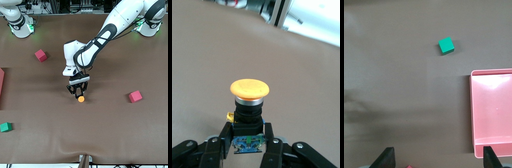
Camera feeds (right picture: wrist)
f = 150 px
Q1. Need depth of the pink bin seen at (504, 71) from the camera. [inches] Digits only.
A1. 23

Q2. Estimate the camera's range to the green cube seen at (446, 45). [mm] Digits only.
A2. 586

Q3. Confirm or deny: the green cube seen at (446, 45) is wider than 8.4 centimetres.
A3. No.

